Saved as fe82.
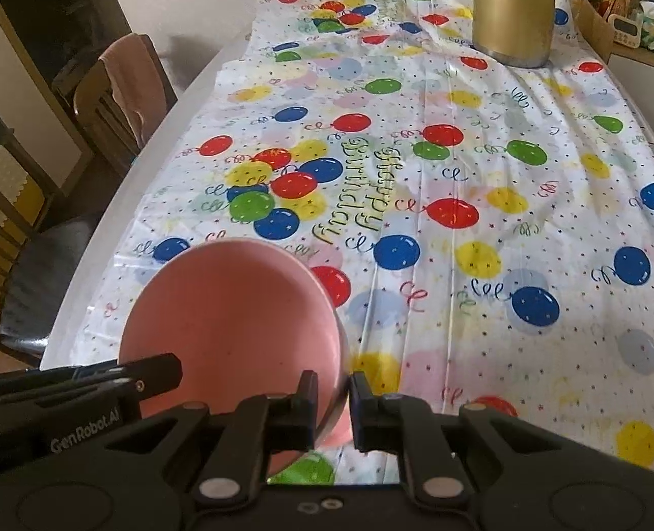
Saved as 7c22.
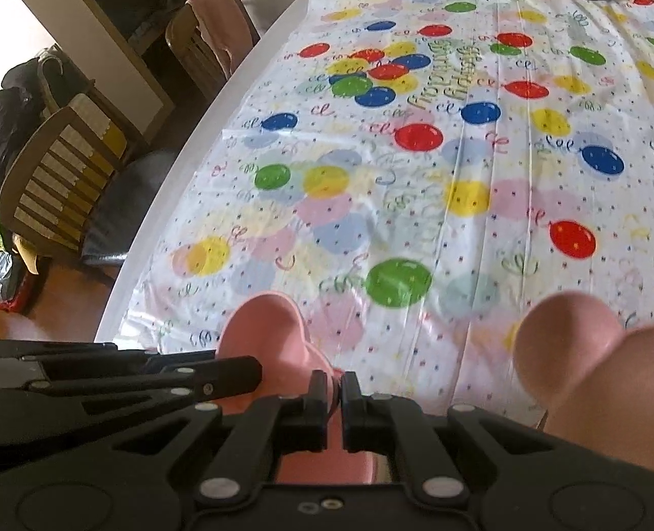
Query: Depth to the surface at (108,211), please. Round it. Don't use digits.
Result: one hundred nine centimetres
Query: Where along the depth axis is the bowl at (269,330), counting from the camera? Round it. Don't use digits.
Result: eighteen centimetres
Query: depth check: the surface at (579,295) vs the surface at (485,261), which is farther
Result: the surface at (485,261)
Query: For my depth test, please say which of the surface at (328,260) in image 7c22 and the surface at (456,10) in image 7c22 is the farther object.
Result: the surface at (456,10) in image 7c22
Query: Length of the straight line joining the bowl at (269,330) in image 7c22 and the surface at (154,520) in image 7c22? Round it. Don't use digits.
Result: thirteen centimetres
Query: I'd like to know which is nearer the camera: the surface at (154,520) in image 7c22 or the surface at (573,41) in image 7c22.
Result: the surface at (154,520) in image 7c22
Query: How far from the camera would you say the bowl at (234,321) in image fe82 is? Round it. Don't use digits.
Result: eighteen centimetres
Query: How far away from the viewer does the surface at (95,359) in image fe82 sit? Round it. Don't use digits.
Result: thirty-four centimetres
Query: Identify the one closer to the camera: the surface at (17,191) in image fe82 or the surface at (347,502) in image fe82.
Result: the surface at (347,502) in image fe82
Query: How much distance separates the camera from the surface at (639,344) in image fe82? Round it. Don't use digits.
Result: twenty-six centimetres
